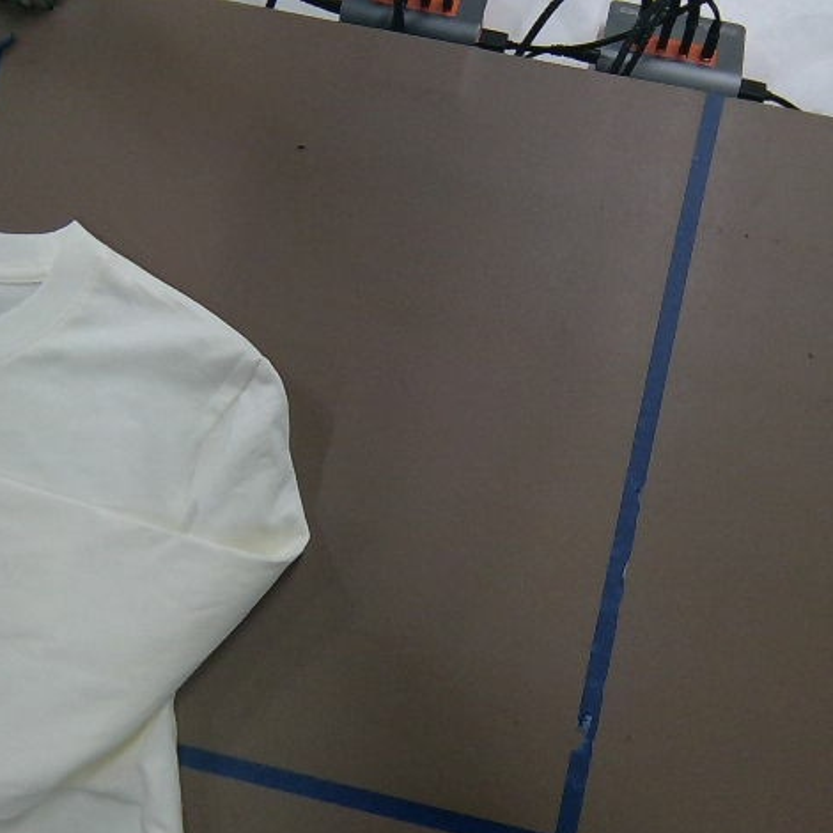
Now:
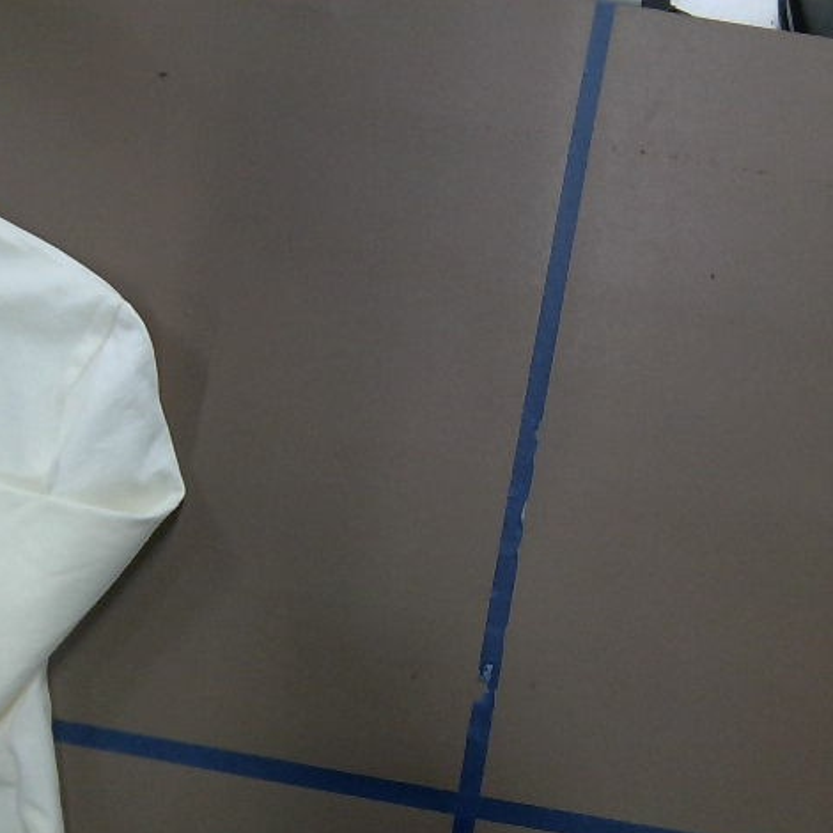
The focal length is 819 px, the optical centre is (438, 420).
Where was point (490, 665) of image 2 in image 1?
[588, 716]
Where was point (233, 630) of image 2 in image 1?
[348, 668]
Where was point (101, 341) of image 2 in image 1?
[238, 392]
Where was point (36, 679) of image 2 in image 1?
[167, 706]
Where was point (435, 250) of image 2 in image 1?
[548, 321]
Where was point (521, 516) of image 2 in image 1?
[623, 575]
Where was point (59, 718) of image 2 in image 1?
[183, 743]
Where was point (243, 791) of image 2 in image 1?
[352, 822]
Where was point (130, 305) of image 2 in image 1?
[269, 362]
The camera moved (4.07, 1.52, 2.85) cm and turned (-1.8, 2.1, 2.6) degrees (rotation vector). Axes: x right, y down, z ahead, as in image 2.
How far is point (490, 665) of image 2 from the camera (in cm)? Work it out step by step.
In image 1: (588, 716)
Lens distortion: small
Without the rotation = (588, 716) rotated by (1.8, -2.1, -2.6) degrees = (568, 679)
Disparity in x = 568 - 490 = 78 px
Pixels from centre = 568 - 438 = 130 px
Depth = (focal length * move right - pixels from centre * move ahead) / disparity = (819 * 4.07 - 130 * 2.85) / 78 = (3333.33 - 370.5) / 78 = 2962.83 / 78 = 38.0 cm
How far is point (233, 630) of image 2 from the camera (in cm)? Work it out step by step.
In image 1: (348, 668)
Lens distortion: small
Without the rotation = (348, 668) rotated by (1.8, -2.1, -2.6) degrees = (329, 646)
Disparity in x = 329 - 233 = 96 px
Pixels from centre = 329 - 438 = -109 px
Depth = (focal length * move right - pixels from centre * move ahead) / disparity = (819 * 4.07 - (-109) * 2.85) / 96 = (3333.33 - (-310.65)) / 96 = 3643.98 / 96 = 38.0 cm
